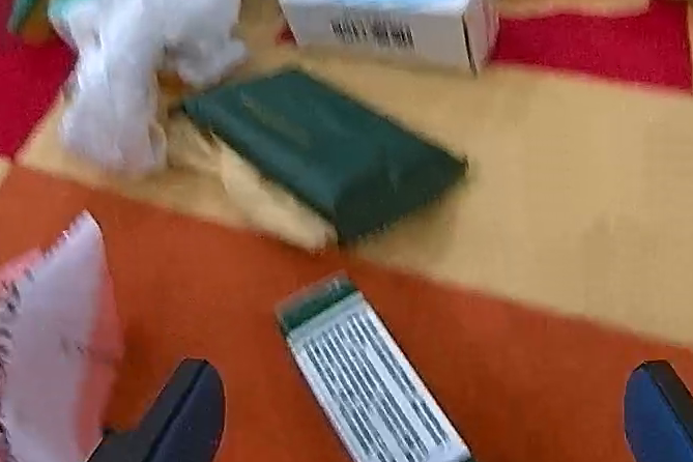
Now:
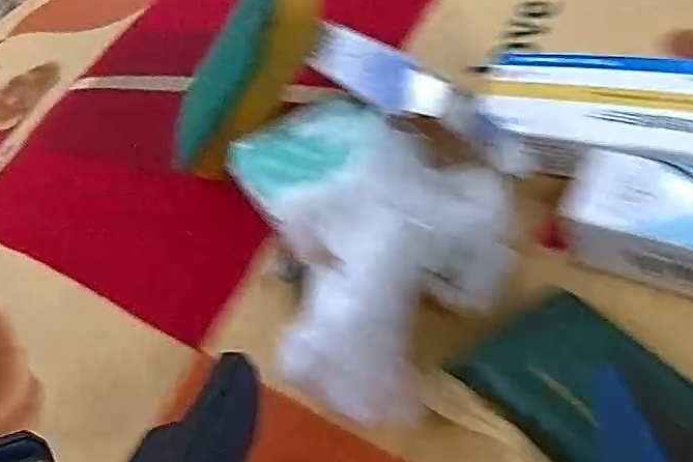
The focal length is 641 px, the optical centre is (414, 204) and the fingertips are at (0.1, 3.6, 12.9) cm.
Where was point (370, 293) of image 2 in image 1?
[116, 57]
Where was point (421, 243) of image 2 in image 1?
[157, 18]
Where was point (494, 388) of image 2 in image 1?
[206, 114]
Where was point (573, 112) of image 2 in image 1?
out of view
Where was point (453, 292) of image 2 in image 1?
[195, 72]
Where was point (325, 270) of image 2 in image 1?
[91, 48]
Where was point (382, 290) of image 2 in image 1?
[126, 54]
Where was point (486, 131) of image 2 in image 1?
out of view
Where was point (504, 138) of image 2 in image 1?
out of view
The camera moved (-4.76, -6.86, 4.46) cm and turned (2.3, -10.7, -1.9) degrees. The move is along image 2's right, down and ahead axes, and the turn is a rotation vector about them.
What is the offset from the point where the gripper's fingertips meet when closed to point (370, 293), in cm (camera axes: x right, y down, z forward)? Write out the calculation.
Same point in image 1: (116, 57)
Lens distortion: too large to triangulate
Estimated depth ≈ 16.4 cm
Right of the camera = (x − centre x) × depth / focal length = (370 − 414) × 16.4 / 641 = -1.1 cm
Down from the camera = (y − centre y) × depth / focal length = (293 − 204) × 16.4 / 641 = 2.3 cm
Offset = (right, down, depth) − fingertips = (-1.1, 2.3, 16.4) − (0.1, 3.6, 12.9) = (-1.2, -1.3, 3.5) cm
Would the fingertips close on that exact spot? no
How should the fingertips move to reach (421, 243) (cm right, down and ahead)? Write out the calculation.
Same point in image 1: (157, 18)
Lens distortion: too large to triangulate
Estimated depth ≈ 16.9 cm
Right of the camera = (x − centre x) × depth / focal length = (421 − 414) × 16.9 / 641 = 0.2 cm
Down from the camera = (y − centre y) × depth / focal length = (243 − 204) × 16.9 / 641 = 1.0 cm
Offset = (right, down, depth) − fingertips = (0.2, 1.0, 16.9) − (0.1, 3.6, 12.9) = (0.1, -2.6, 4.0) cm
Would the fingertips close on that exact spot? no
